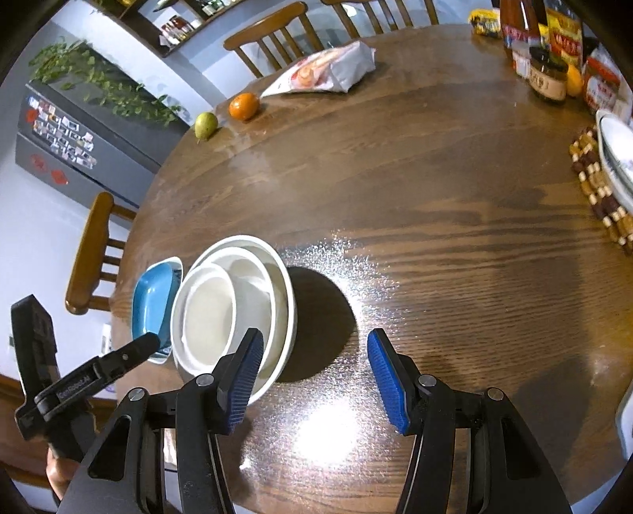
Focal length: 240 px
- camera range to the surface at <296, 125>: 32.2 cm.
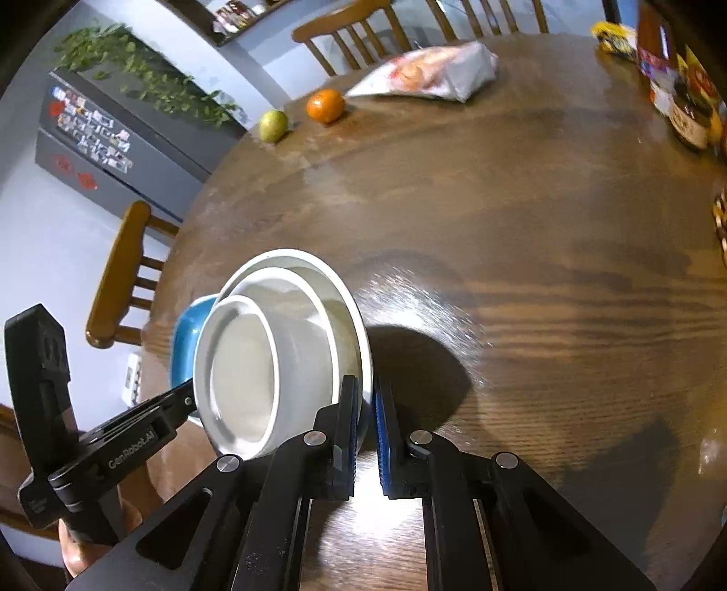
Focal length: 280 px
- camera range to the surface at <315, 543>: 17.1 cm.
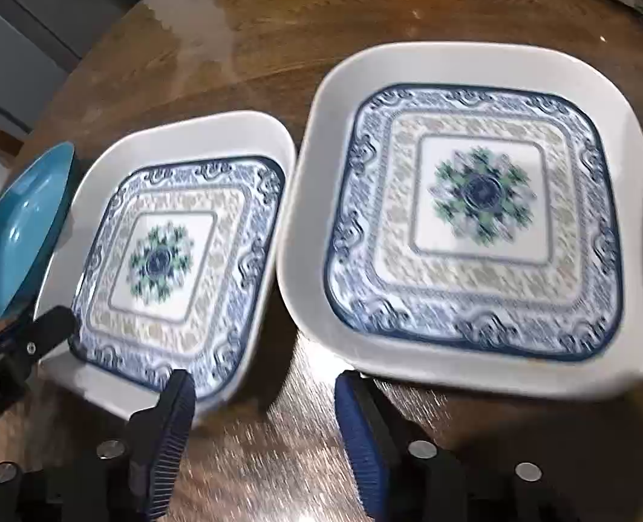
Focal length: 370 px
- camera range to the surface at <408, 329>: 12.9 cm.
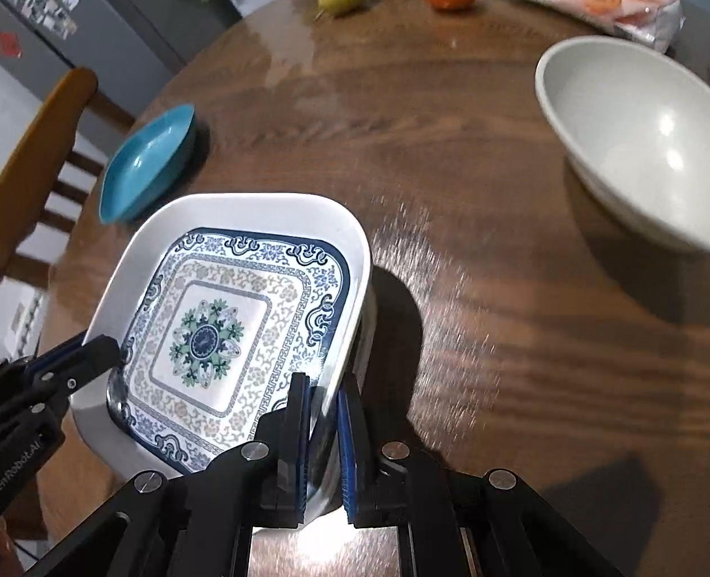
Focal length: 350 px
- camera range to the surface at <557, 434>: 12.5 cm.
